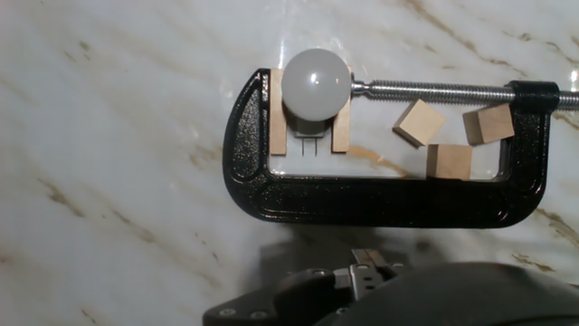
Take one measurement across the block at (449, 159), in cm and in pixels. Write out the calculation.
Actual size ~ 2.9 cm
Edge pixels: (448, 179), (450, 145)
Apparent size = sqrt((450 - 448)**2 + (179 - 145)**2) = 34 px
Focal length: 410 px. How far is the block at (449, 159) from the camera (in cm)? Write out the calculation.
Distance from the camera = focal length * actual size / apparent size = 410 * 2.9 / 34 = 35.0 cm
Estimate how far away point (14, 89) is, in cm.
38.3
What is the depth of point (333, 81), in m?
0.276
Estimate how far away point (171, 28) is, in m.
0.380
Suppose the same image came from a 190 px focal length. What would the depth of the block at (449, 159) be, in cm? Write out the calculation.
Distance from the camera = focal length * actual size / apparent size = 190 * 2.9 / 34 = 16.2 cm
